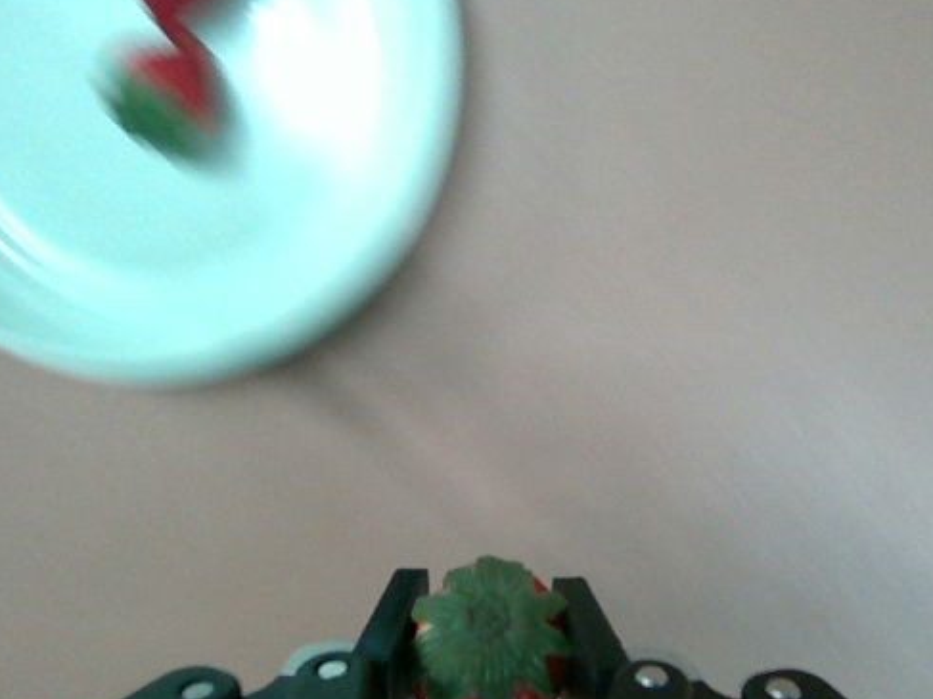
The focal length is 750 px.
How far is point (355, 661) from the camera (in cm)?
11.9
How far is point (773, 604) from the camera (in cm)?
27.1
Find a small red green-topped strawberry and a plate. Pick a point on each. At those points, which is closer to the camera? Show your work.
Small red green-topped strawberry: pixel (161, 96), depth ≈ 21.6 cm
Plate: pixel (115, 263), depth ≈ 24.6 cm
Compare the depths: 21.6 < 24.6
Closer: small red green-topped strawberry
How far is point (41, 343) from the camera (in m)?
0.23
